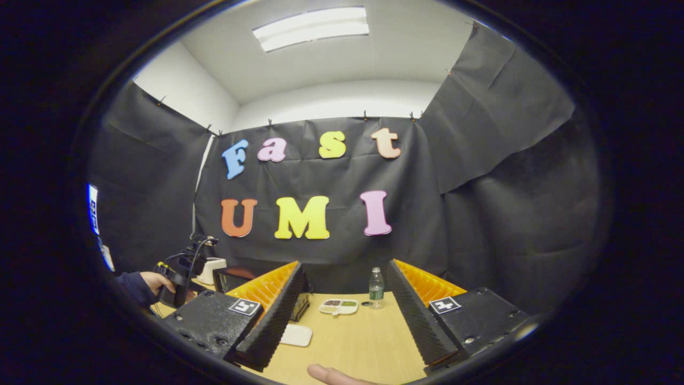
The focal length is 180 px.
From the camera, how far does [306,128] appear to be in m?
1.25

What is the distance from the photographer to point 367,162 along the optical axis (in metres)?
1.13

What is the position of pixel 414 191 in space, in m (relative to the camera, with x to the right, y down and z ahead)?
(0.457, -0.035, 1.030)

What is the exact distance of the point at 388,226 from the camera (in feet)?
3.13

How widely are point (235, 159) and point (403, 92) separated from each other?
226.3cm

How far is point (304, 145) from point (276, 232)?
0.74m

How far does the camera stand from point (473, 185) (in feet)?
2.23

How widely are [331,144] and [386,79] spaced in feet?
6.51

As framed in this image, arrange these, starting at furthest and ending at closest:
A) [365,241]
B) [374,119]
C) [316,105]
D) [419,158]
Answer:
[316,105] > [374,119] > [419,158] > [365,241]

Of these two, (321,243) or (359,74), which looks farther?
(359,74)

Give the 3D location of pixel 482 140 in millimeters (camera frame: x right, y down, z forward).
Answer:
(671, -307, 578)

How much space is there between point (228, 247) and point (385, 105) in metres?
2.31

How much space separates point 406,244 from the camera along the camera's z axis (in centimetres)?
92.7

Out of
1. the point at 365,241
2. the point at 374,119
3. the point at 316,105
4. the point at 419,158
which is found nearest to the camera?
the point at 365,241

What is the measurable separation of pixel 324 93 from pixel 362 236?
2176 mm

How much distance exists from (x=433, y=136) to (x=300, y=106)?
172.6 cm

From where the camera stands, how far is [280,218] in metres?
1.05

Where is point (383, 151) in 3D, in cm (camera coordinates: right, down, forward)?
(27.9, -35.8, 114.9)

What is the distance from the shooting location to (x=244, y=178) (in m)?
1.15

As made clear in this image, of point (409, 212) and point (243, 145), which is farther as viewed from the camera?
point (243, 145)

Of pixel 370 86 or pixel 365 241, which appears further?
pixel 370 86

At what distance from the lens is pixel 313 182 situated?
112.6cm

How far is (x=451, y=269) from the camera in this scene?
77.2cm
